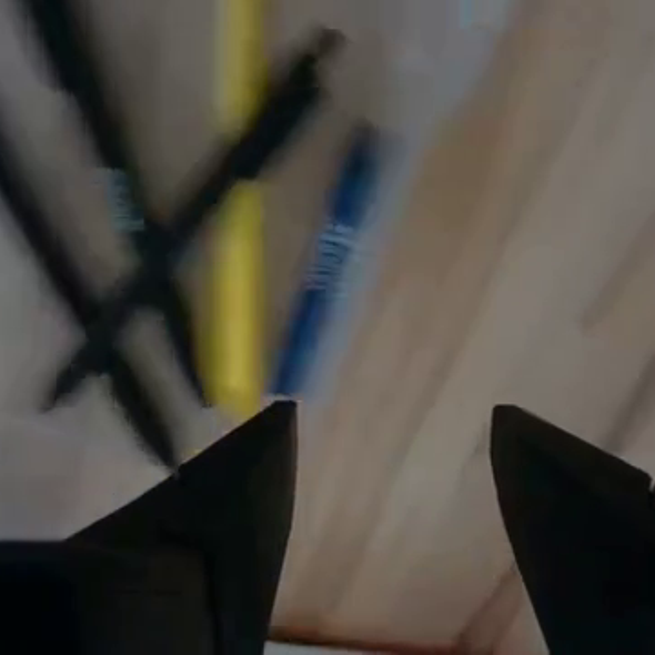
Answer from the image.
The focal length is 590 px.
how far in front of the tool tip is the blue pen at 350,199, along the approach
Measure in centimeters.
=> 7.3
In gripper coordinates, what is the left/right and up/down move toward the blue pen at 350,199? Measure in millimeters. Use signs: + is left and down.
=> [11, -34]
